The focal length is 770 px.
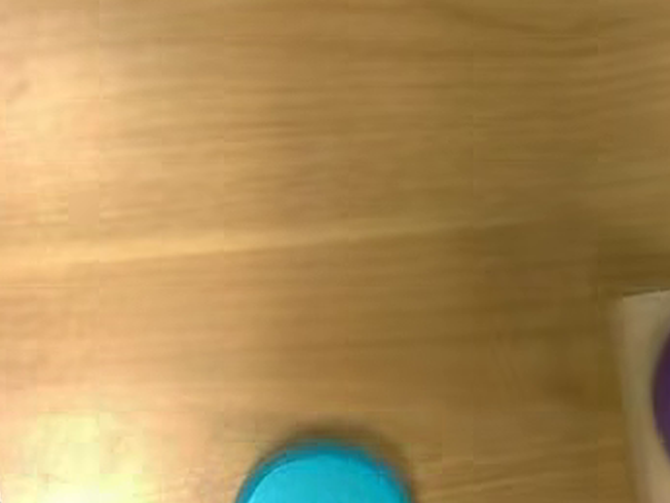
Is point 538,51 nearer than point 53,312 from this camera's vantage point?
No

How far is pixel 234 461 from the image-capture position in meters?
0.27

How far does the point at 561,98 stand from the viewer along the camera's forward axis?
296mm

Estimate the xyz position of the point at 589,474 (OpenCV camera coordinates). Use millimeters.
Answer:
(95, 84, 282)

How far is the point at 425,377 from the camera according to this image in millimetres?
281

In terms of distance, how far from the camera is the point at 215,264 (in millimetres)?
280

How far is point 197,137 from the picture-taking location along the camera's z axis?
284 millimetres

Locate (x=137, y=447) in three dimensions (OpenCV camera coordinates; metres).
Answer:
(-0.070, 0.069, 0.271)

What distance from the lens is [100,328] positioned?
0.27 meters

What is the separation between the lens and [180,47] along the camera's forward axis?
287 mm

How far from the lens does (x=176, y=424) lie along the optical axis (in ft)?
0.90

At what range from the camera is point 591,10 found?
0.30m

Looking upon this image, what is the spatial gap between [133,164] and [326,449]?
124 millimetres

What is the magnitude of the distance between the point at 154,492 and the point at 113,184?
11.1cm

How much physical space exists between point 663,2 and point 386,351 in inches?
7.09

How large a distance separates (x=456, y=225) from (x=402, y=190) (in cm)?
2.5

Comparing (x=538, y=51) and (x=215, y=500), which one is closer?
(x=215, y=500)

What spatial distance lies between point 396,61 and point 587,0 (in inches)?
3.24

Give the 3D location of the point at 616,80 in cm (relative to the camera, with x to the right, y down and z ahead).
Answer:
(11.2, -6.8, 29.9)

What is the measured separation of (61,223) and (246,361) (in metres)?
0.08
